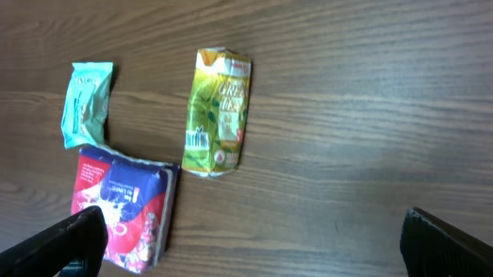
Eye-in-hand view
Is the teal packet @ (88, 94) at a distance of less than 18 cm from the tips of the gripper fingers? True or false? -> false
sideways offset the green packet @ (218, 104) vs gripper -> 3.8 cm to the left
Give the along-axis distance from the fingertip plane to the green packet @ (218, 104). -> 23.4 cm
